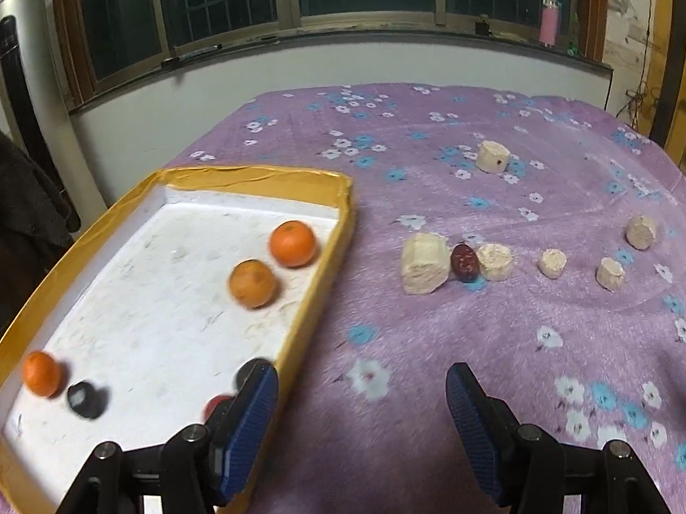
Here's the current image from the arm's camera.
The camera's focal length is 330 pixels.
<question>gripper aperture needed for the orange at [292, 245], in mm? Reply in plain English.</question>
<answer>A gripper closing on the orange at [292, 245] needs an opening of about 32 mm.</answer>
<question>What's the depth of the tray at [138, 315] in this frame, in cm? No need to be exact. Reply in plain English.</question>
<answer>In this image, the depth of the tray at [138, 315] is roughly 20 cm.</answer>
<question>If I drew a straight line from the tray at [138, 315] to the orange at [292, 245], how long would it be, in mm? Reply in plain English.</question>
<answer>Measured point to point, the tray at [138, 315] and the orange at [292, 245] are 128 mm apart.</answer>
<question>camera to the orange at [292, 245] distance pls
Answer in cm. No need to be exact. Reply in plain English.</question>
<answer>The depth of the orange at [292, 245] is 22 cm.</answer>
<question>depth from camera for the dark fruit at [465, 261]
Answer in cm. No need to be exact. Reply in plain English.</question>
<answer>The distance from the camera to the dark fruit at [465, 261] is 21 cm.</answer>
